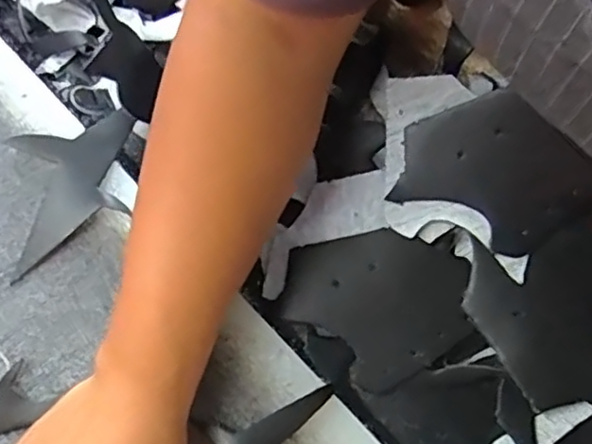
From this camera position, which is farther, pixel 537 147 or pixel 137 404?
pixel 537 147

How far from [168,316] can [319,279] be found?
4.67 inches

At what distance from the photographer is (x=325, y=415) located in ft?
1.173

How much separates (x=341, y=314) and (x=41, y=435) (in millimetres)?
187

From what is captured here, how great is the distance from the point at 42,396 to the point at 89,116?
7.83 inches

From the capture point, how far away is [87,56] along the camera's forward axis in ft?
1.520

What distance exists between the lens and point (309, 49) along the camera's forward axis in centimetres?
33.5

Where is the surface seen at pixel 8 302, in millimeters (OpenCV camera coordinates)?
(-177, 50, 387)

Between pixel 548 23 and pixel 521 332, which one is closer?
pixel 548 23

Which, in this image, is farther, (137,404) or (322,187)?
(322,187)

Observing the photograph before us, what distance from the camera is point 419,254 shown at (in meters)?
0.405

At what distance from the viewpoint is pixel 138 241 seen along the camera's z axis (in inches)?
13.20

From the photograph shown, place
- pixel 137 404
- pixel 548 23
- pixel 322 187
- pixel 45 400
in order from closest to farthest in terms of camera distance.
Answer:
pixel 548 23, pixel 137 404, pixel 45 400, pixel 322 187

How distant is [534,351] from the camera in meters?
0.377

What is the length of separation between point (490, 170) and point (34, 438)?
0.305 m

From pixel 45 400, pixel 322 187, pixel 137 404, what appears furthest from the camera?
pixel 322 187

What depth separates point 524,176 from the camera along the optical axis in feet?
1.270

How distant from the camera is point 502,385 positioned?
381 mm

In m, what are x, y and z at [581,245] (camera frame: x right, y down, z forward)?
(0.176, 0.014, 0.387)

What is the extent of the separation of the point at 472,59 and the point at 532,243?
0.396ft

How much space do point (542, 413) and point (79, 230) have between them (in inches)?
11.96

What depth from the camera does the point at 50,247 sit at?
39.2 cm

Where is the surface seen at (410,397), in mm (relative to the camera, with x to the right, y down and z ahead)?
(72, 110, 393)
